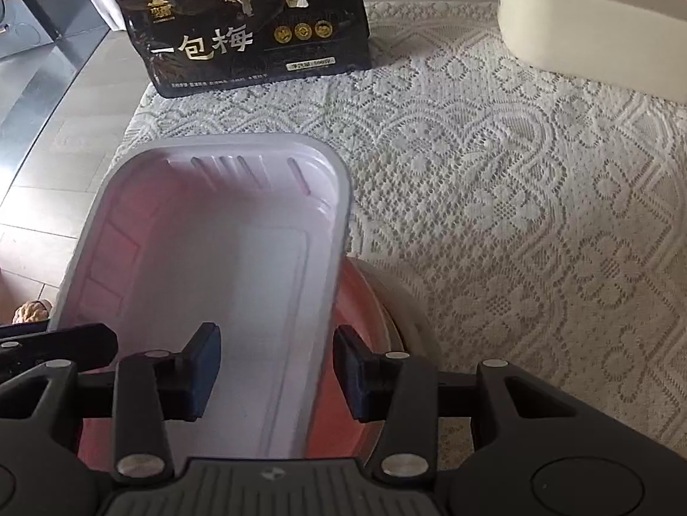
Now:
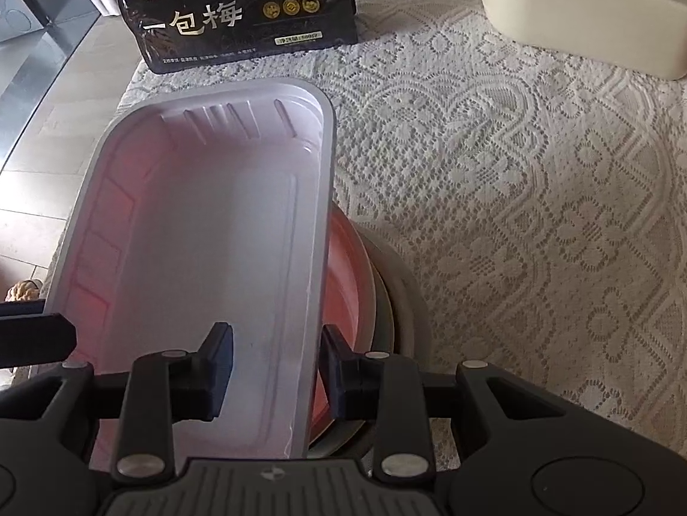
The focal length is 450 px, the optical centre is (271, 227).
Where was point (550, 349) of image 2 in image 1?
[565, 390]
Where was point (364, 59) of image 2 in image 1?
[378, 85]
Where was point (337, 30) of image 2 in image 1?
[350, 55]
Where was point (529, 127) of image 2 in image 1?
[547, 158]
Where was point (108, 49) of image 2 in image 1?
[120, 62]
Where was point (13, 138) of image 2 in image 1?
[23, 152]
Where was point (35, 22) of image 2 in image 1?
[45, 36]
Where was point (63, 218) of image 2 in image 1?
[73, 238]
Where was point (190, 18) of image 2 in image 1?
[199, 42]
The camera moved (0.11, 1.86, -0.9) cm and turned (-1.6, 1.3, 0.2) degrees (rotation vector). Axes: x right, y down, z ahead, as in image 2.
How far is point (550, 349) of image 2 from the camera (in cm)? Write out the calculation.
Same point in image 1: (565, 390)
Lens distortion: too large to triangulate
Estimated depth ≈ 25.0 cm
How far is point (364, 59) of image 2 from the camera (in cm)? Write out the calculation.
Same point in image 1: (378, 85)
Lens distortion: too large to triangulate
Estimated depth ≈ 41.3 cm
